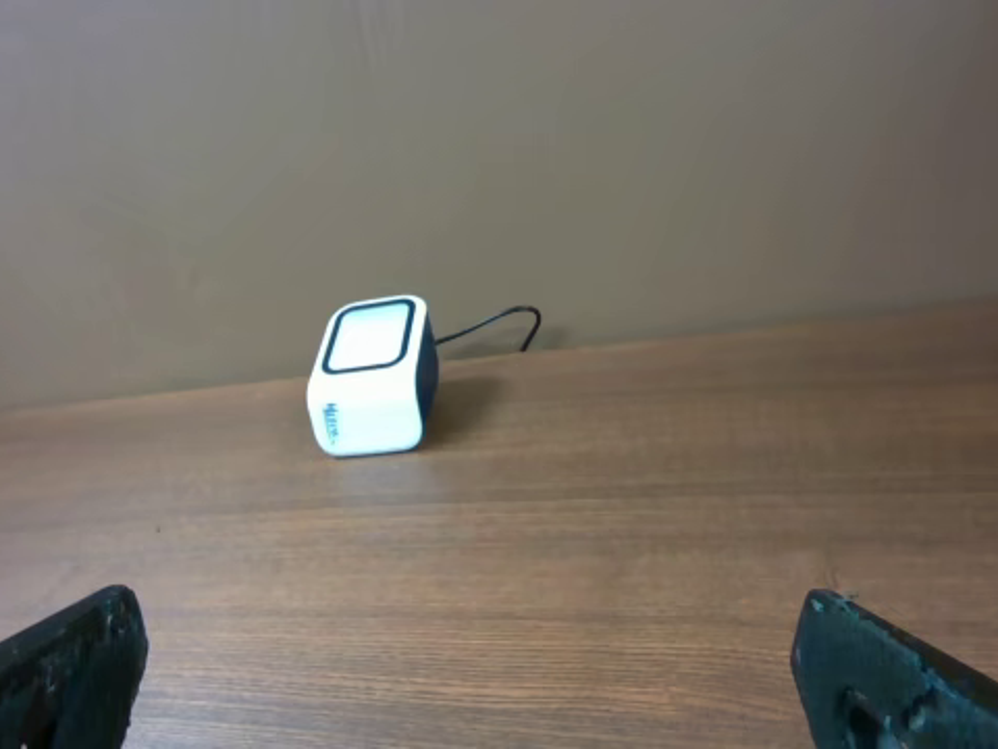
**Question:** Along the gripper's forward direction, how far do the fingertips have left to the white barcode scanner?
**Answer:** 40.7 cm.

**Question:** Lateral offset direction of the white barcode scanner relative to the TCP: left or right?
**Answer:** Left.

